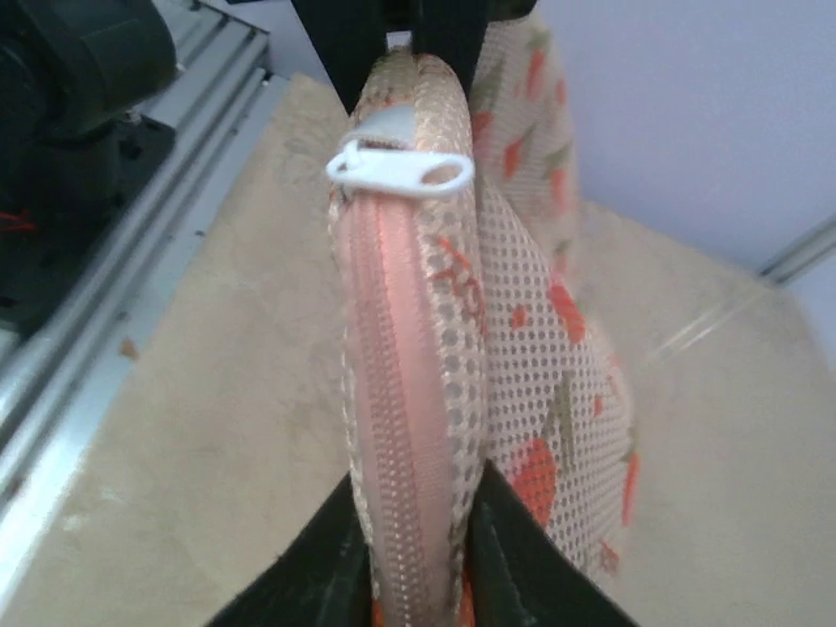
What's the move from fingertips to the bag at pixel 477,362, per gripper axis? Measure in millimeters. Roughly is fine. Reply in plain English.

Roughly 9 mm to the right, 27 mm up and 1 mm forward.

